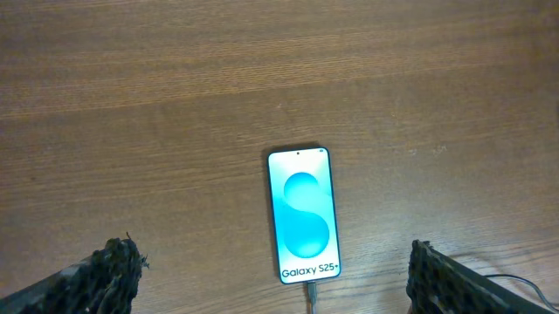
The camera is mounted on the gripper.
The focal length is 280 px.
How far do I need to slide sideways to line up with the phone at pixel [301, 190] in mm? Answer: For the phone: 26 millimeters right.
